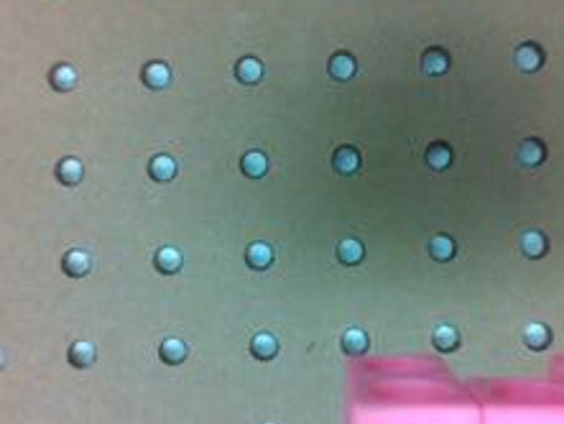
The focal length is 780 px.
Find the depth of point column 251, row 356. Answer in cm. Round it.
Roughly 22 cm.
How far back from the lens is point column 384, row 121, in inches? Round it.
8 in, roughly.
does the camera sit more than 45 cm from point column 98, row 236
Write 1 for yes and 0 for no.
0
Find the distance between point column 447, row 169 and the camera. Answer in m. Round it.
That's 0.21 m.
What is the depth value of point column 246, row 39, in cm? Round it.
Point column 246, row 39 sits about 21 cm away.
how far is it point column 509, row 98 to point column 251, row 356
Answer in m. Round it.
Just about 0.10 m.
